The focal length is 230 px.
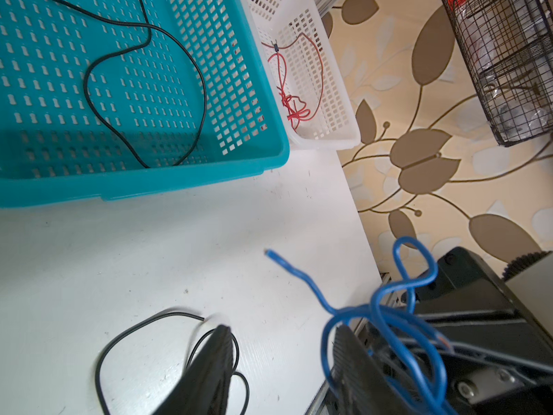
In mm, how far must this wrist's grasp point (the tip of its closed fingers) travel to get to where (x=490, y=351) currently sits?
105

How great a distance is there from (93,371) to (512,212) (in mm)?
717

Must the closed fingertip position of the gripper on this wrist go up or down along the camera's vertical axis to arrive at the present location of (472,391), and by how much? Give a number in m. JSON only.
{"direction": "down", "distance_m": 0.045}

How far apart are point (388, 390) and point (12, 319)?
0.794ft

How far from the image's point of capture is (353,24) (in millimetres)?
605

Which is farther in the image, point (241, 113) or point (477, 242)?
point (477, 242)

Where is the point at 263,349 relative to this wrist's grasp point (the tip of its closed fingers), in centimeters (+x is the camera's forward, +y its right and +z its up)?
(20.8, -1.9, -12.3)

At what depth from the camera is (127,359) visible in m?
0.206

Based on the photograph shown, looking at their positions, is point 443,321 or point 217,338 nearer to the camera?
point 217,338

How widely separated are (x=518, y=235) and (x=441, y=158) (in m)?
0.215

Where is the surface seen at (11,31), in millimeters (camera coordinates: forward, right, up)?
(209, -231, 144)

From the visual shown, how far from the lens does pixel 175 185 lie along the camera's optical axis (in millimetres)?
169

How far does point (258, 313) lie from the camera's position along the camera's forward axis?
31.3cm

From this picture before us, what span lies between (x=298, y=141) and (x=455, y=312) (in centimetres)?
23.7

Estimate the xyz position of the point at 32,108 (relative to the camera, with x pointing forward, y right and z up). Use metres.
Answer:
(0.205, -0.209, 0.080)

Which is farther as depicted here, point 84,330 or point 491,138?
point 491,138

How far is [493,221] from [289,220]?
0.468 m

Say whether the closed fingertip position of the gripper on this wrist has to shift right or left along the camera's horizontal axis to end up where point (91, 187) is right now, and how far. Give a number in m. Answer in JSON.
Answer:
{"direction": "left", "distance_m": 0.106}

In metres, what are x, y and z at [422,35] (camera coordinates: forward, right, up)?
(0.516, 0.335, 0.368)

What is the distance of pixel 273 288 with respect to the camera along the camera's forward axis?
1.122 feet

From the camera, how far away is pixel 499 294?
13.2 cm

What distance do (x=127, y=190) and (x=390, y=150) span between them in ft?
2.028

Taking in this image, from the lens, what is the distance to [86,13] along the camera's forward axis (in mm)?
255

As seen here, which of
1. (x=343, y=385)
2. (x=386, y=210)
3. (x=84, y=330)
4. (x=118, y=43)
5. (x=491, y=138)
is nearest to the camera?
(x=343, y=385)

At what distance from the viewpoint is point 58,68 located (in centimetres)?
22.6

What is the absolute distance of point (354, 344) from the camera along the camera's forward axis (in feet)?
0.262

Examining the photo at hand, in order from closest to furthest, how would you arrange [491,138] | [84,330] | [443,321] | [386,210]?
[443,321], [84,330], [491,138], [386,210]
